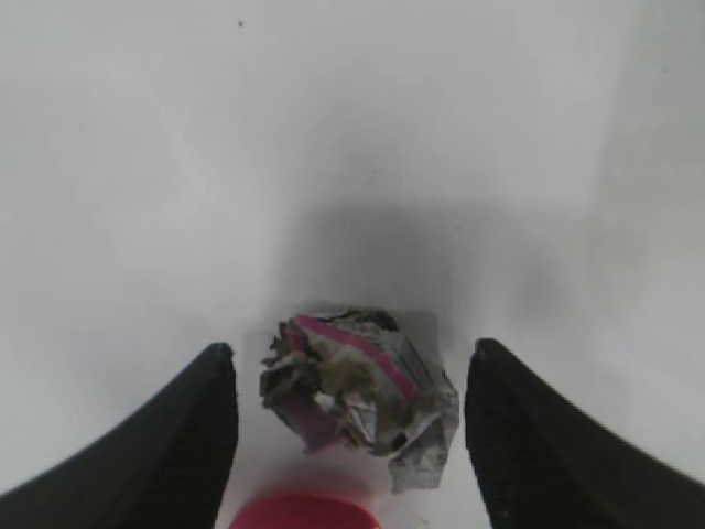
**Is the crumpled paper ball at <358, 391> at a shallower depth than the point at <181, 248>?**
Yes.

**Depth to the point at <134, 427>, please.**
3 inches.

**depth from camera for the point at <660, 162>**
5 inches.

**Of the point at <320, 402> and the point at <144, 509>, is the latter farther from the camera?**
No.

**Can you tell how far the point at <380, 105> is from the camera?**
5 inches.

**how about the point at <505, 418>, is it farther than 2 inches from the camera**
Yes.

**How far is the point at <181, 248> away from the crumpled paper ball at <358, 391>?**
2 inches.

